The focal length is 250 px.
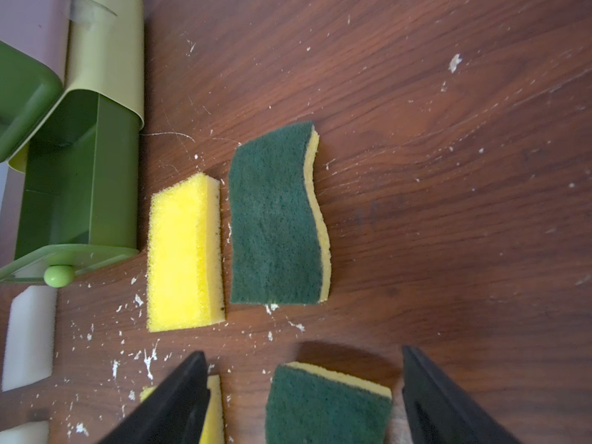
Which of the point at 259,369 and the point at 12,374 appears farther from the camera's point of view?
the point at 12,374

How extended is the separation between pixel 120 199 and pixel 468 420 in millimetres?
311

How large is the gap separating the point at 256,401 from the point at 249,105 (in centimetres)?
24.0

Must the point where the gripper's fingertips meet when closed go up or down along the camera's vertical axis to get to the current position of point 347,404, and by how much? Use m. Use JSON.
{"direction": "down", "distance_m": 0.039}

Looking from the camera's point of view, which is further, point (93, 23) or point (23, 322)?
point (23, 322)

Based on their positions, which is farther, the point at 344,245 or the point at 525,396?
the point at 344,245

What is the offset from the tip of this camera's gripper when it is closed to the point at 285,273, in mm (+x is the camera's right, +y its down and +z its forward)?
(-7, -19, 65)

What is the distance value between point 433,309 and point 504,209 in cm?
6.3

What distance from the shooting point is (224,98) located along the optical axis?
0.27m

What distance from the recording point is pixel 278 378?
15.0cm

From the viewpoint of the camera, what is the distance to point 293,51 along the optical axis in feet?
0.78

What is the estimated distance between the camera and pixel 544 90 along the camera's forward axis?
0.14 meters

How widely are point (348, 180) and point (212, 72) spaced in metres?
0.21

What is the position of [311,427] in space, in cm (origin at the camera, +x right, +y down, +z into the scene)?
(0.8, 10.6, 13.7)

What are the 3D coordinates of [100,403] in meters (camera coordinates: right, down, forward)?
(-0.209, 0.180, 0.264)

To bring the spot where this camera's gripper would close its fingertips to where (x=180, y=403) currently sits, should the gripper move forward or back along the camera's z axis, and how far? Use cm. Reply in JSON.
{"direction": "back", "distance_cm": 2.4}

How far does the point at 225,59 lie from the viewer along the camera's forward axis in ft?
0.92

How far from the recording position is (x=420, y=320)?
0.14 meters

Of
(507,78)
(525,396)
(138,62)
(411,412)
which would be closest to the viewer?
(411,412)

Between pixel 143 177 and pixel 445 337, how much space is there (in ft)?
1.11

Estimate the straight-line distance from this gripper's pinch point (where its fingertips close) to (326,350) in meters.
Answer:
0.07

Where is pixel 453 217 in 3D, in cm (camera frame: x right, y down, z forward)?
(9.1, -0.3, 14.5)

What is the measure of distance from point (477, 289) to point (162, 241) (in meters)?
0.24

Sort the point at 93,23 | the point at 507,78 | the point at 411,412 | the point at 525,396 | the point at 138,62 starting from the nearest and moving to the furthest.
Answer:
the point at 411,412 < the point at 525,396 < the point at 507,78 < the point at 93,23 < the point at 138,62

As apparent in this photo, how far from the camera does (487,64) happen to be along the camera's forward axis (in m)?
0.16

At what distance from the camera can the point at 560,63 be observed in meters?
0.14

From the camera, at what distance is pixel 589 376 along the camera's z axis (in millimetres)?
107
